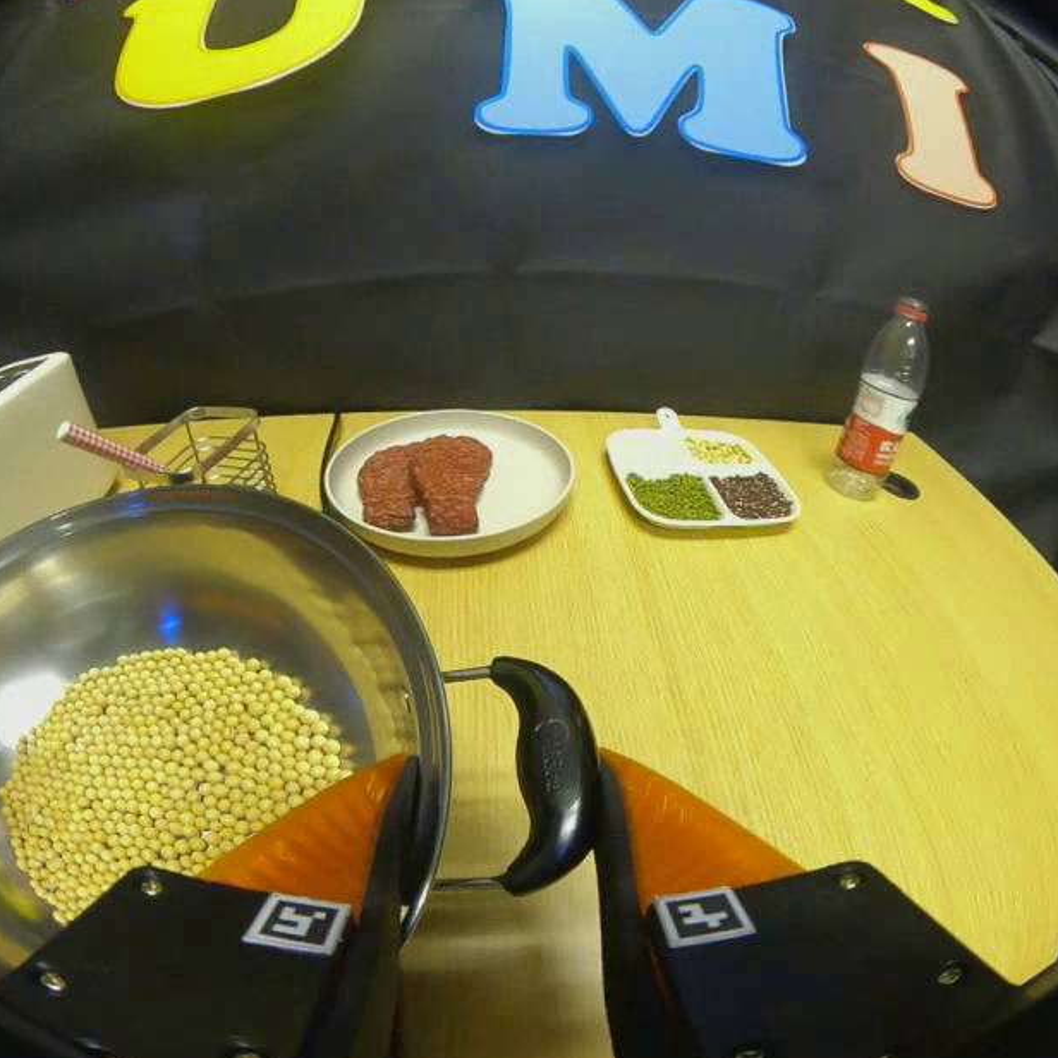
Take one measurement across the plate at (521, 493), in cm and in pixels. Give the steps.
Actual span ≈ 21.1 cm
Edges: (322, 484), (574, 484)
Apparent span = 574 − 322 = 252 px
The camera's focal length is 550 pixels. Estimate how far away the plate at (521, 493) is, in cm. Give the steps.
Depth = focal length × actual span ÷ apparent span = 550 × 21.1 ÷ 252 = 46.1 cm
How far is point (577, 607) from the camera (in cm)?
36.7
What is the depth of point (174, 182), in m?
0.41
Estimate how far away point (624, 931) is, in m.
0.06
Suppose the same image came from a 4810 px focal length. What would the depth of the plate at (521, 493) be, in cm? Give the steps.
Depth = focal length × actual span ÷ apparent span = 4810 × 21.1 ÷ 252 = 402.7 cm
